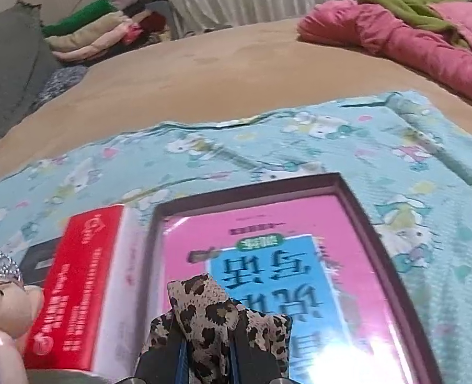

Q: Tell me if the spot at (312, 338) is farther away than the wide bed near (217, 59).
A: No
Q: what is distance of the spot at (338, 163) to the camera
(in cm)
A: 44.6 cm
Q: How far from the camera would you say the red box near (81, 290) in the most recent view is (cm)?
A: 22.2 cm
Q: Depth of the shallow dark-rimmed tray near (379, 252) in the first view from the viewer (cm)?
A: 28.2 cm
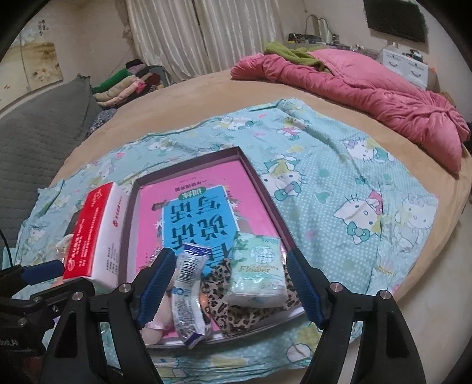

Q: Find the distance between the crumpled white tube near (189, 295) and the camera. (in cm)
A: 16.2 cm
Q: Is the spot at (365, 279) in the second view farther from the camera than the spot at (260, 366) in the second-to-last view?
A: Yes
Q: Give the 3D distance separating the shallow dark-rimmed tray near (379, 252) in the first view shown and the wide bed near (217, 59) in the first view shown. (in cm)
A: 96.0 cm
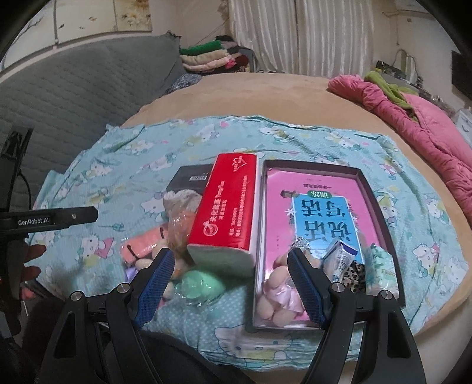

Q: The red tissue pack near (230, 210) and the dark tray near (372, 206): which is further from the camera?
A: The dark tray
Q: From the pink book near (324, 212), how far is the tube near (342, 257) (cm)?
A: 12.1 cm
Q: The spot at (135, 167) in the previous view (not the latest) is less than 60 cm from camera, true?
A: Yes
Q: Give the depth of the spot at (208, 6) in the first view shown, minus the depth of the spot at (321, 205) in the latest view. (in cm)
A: 215.3 cm
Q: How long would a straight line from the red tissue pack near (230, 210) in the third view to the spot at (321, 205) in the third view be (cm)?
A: 18.8 cm
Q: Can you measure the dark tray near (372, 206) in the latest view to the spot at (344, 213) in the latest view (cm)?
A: 6.6 cm
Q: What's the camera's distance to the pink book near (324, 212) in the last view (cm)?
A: 29.5 cm
